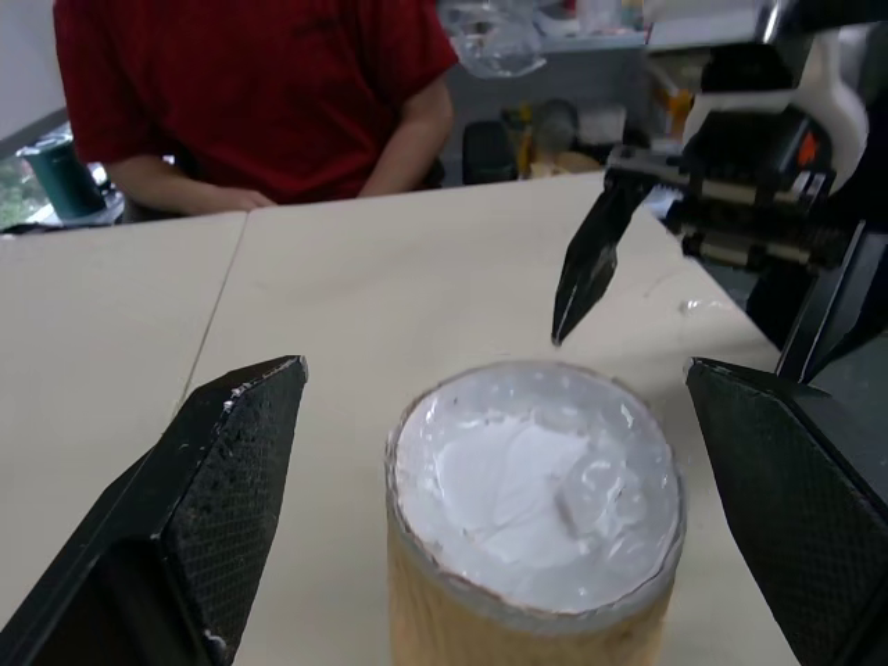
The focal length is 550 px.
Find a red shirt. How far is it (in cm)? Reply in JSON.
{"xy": [264, 85], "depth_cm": 78.1}
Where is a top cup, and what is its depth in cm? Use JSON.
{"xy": [534, 514], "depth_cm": 12.0}
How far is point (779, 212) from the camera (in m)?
0.195
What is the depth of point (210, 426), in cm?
6.8
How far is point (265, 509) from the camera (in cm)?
7.9
